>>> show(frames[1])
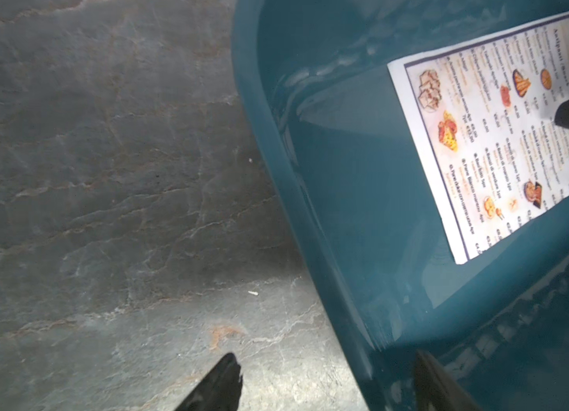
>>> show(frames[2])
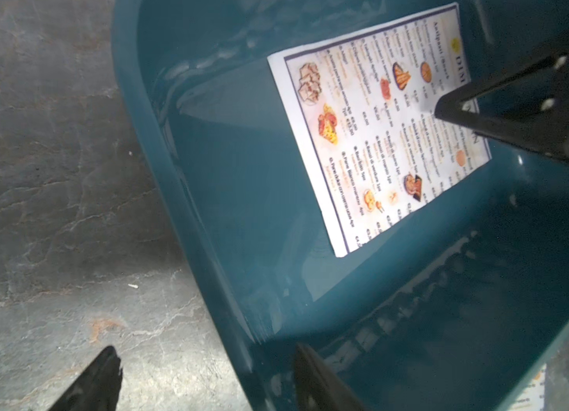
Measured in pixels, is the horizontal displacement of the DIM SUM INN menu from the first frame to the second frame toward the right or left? Left.
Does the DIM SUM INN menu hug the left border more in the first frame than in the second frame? No.
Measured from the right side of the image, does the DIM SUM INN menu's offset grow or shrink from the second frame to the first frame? Shrink.
